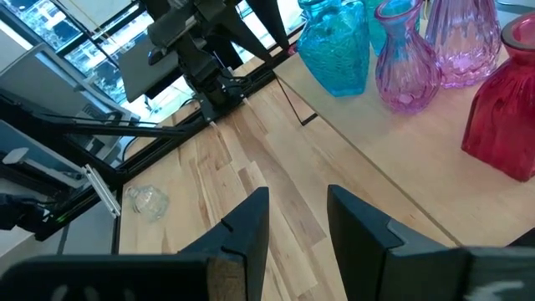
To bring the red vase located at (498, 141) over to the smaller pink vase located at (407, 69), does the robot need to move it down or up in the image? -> up
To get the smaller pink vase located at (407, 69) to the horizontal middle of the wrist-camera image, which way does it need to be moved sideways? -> left
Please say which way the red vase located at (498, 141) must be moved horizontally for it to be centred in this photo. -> left
